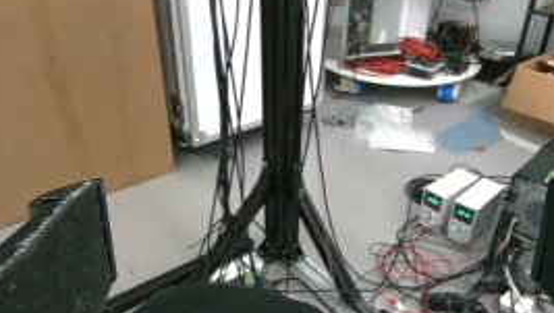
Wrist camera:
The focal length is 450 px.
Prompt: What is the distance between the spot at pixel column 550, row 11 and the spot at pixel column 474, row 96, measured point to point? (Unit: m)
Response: 0.57 meters

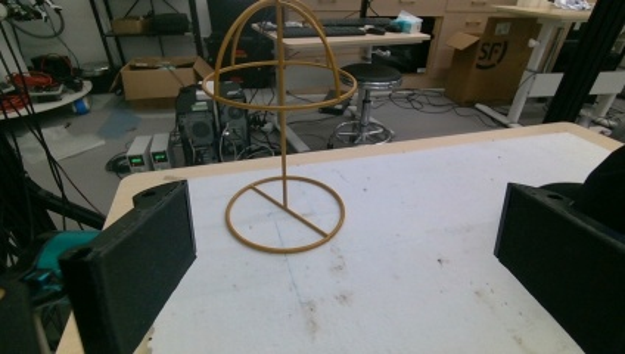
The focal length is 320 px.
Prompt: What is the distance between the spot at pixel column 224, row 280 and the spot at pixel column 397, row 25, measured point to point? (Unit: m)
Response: 1.74 meters

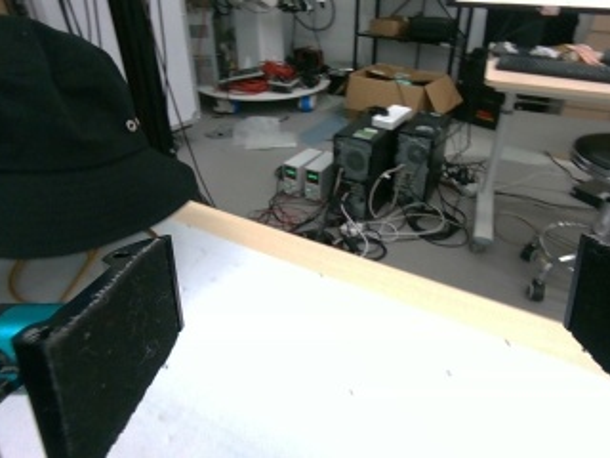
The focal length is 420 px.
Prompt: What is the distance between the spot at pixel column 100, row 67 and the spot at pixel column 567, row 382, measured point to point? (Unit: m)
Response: 0.49 meters

